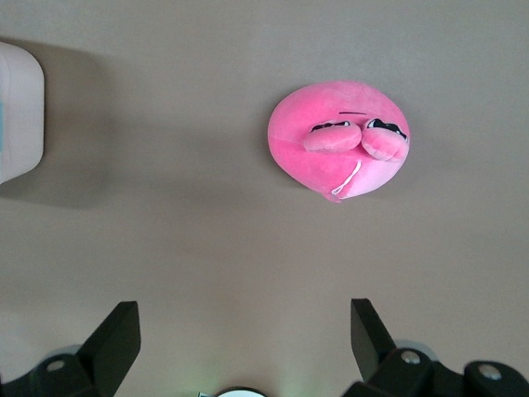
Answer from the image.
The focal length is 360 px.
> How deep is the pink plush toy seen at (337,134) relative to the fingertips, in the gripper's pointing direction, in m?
0.230
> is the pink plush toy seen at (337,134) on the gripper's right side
Yes
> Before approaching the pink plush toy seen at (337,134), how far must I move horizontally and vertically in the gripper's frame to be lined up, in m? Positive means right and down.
0.086, -0.077
